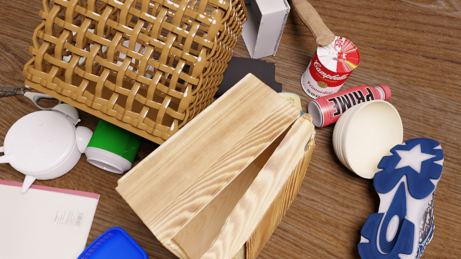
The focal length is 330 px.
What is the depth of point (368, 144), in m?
0.619
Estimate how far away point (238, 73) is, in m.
0.653
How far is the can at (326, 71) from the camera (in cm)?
70.0
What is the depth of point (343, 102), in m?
0.674
